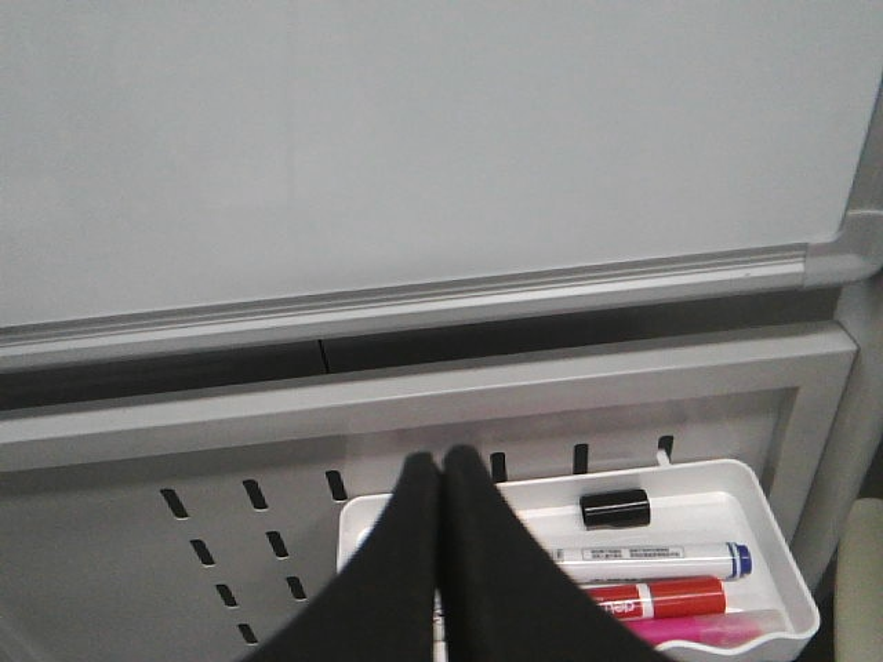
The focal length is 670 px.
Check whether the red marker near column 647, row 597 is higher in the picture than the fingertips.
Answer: no
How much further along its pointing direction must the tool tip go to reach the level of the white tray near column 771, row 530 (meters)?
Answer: 0.151 m
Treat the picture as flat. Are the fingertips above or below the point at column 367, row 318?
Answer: below
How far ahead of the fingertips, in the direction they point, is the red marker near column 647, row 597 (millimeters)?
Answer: 128 mm
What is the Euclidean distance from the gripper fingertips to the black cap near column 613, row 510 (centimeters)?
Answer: 22.8 cm
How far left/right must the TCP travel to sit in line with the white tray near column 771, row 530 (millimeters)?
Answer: right 147 mm
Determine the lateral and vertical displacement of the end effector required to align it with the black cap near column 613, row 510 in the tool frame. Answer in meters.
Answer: right 0.081 m / down 0.129 m
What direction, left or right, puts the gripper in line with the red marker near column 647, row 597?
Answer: right
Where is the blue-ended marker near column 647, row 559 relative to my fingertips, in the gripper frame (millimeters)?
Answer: right 91 mm / down 137 mm / forward 146 mm
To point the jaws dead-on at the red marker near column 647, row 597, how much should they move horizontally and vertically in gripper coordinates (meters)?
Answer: right 0.086 m / down 0.142 m
